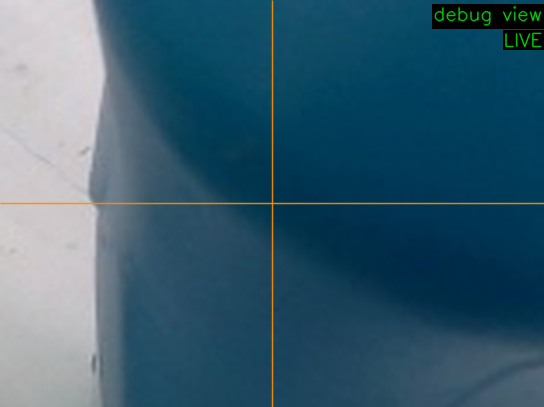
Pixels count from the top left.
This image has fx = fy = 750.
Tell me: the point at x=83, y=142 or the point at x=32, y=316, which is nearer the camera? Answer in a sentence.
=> Comparing how far the point at x=83, y=142 and the point at x=32, y=316 are from the camera, the nearer is the point at x=32, y=316.
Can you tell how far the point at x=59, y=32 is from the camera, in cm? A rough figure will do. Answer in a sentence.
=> The distance between the lens and the point at x=59, y=32 is 28 cm.
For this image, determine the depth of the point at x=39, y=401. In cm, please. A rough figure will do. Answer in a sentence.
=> Seen from the camera, the point at x=39, y=401 lies at a depth of 18 cm.
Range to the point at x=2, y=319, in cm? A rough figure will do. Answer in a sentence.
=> From where the picture was taken, the point at x=2, y=319 is about 19 cm away.
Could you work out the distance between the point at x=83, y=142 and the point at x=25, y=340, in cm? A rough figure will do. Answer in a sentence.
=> The point at x=83, y=142 and the point at x=25, y=340 are 8 cm apart.
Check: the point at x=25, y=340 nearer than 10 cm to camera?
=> no
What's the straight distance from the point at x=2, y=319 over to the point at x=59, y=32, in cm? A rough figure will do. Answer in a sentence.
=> The direct distance between the point at x=2, y=319 and the point at x=59, y=32 works out to 13 cm.
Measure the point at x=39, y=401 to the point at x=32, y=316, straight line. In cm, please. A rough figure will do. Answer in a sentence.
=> distance from the point at x=39, y=401 to the point at x=32, y=316 is roughly 3 cm
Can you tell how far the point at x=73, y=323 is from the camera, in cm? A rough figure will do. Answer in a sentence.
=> Measured from the camera, the point at x=73, y=323 is 20 cm away.
